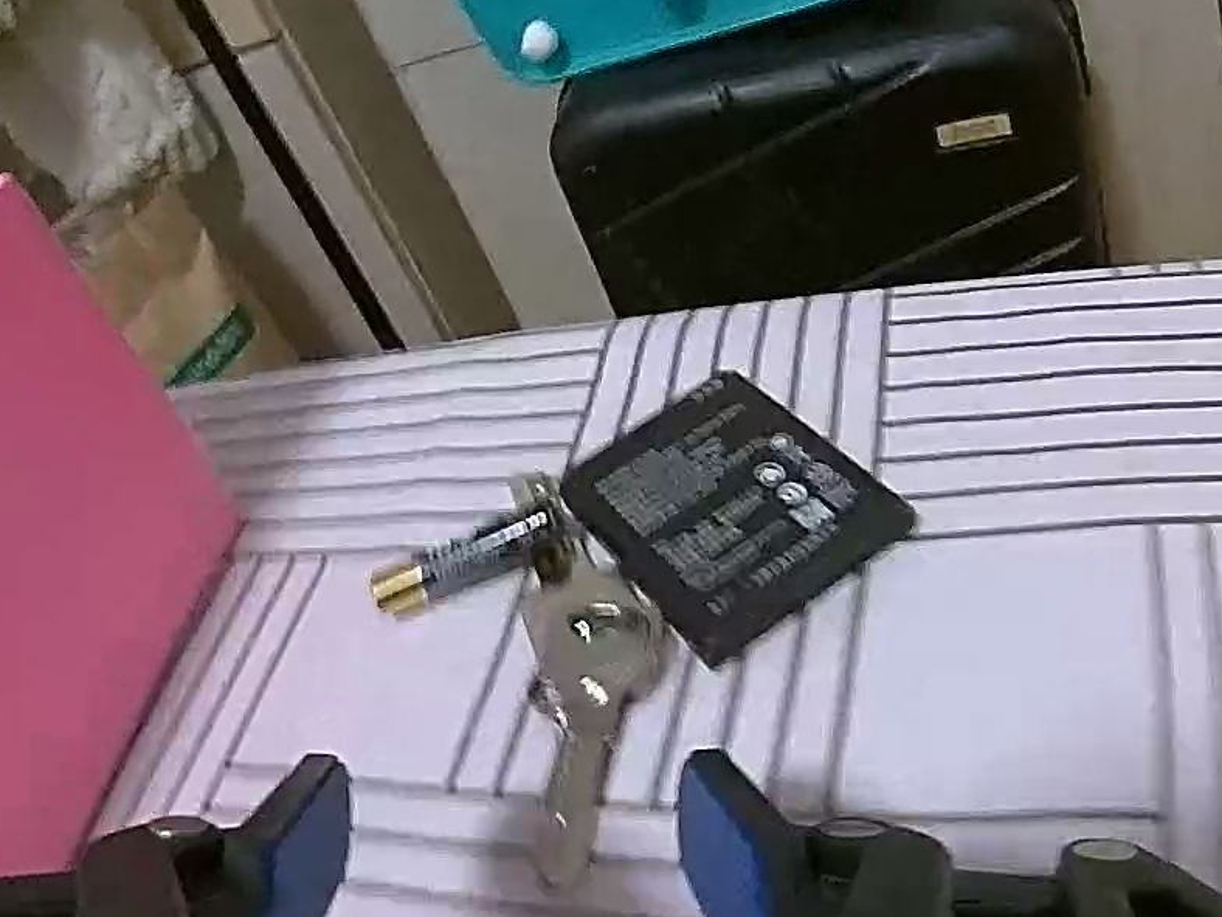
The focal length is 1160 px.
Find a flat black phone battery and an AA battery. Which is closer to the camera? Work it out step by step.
Flat black phone battery: pixel (731, 517), depth: about 22.3 cm
AA battery: pixel (461, 565), depth: about 24.7 cm
Depths: 22.3 < 24.7
Closer to the camera: flat black phone battery
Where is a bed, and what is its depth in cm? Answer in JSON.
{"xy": [1221, 627], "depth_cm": 16.9}
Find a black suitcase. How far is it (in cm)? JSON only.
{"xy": [835, 143], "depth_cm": 68.0}
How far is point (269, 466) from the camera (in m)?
0.315
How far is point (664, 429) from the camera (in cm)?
25.1
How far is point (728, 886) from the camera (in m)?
0.110
